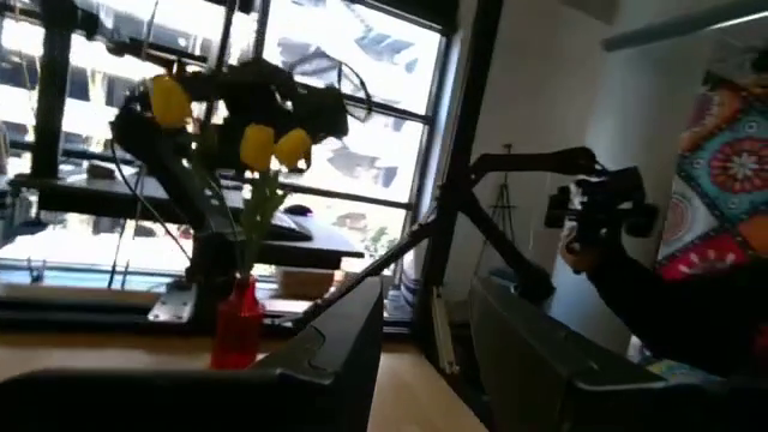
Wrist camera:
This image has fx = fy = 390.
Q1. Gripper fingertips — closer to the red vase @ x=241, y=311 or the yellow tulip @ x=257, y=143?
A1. yellow tulip

